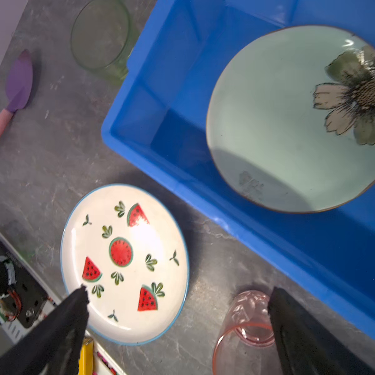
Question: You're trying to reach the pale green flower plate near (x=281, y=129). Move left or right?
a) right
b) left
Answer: a) right

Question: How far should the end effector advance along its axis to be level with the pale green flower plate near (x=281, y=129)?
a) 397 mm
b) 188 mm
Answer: b) 188 mm

